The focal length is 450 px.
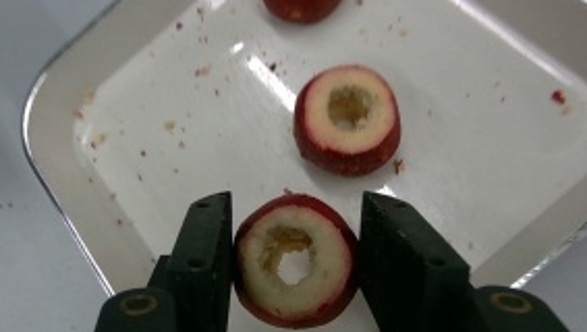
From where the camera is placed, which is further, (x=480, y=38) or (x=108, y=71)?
(x=108, y=71)

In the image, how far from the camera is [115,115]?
6.40 inches

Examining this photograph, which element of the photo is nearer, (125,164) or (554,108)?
(554,108)

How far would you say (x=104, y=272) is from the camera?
128mm

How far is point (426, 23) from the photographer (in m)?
0.150

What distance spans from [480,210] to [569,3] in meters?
0.059

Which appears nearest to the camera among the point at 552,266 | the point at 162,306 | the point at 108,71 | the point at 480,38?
the point at 162,306

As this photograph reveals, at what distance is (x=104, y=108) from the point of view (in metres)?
0.165

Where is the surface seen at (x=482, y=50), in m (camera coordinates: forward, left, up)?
(0.144, -0.057, 0.035)

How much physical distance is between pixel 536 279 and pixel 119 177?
13.2cm

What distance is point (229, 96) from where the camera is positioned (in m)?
0.156

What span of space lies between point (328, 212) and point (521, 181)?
0.233 ft

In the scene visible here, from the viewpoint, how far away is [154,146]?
0.155 metres

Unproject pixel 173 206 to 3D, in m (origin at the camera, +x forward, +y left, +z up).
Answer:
(0.146, 0.040, -0.013)

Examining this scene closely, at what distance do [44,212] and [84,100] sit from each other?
1.75 inches

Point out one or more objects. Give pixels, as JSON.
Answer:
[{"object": "cored fruit", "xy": [295, 270]}]

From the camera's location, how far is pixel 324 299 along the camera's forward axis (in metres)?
0.079

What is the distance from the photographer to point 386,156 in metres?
0.124
